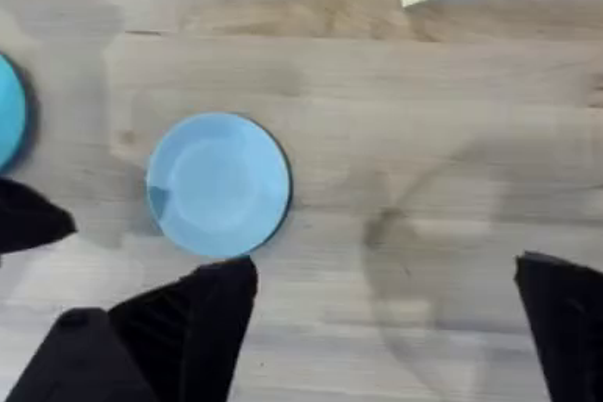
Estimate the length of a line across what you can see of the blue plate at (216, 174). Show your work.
True size ≈ 11.7 cm
Edge pixels: (147, 185), (291, 185)
Apparent size = 291 - 147 = 144 px
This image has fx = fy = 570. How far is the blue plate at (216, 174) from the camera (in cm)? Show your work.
Distance = focal length · true size / apparent size = 570 · 11.7 / 144 = 46.3 cm
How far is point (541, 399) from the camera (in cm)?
45.3
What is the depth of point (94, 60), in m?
0.46
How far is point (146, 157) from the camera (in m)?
0.46
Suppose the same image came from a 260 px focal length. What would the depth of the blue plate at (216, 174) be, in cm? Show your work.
Distance = focal length · true size / apparent size = 260 · 11.7 / 144 = 21.1 cm
